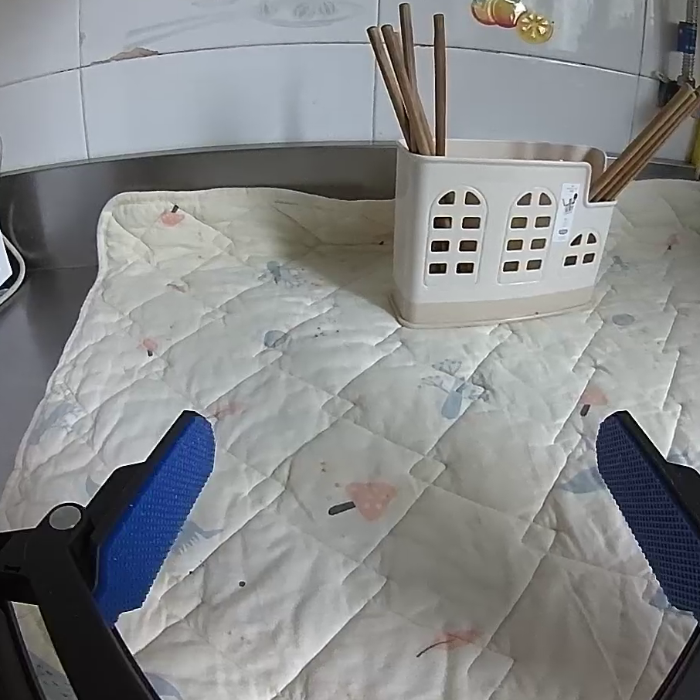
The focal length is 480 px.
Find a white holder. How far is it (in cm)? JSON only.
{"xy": [501, 236], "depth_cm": 36.8}
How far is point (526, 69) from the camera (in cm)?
49.4
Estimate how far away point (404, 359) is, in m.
0.352
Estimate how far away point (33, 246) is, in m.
0.456
